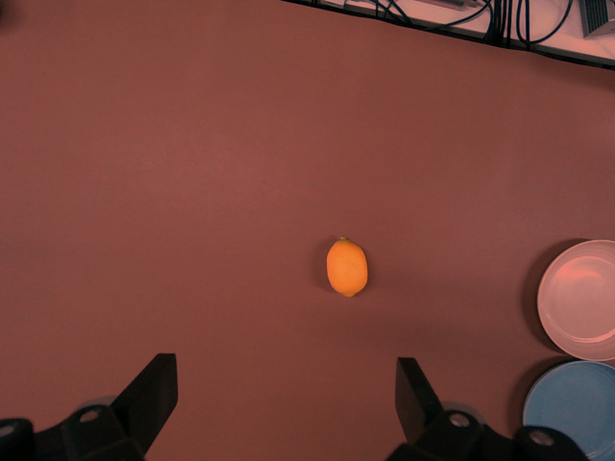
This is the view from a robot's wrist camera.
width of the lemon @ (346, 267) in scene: 64 millimetres
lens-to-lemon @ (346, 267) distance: 558 millimetres
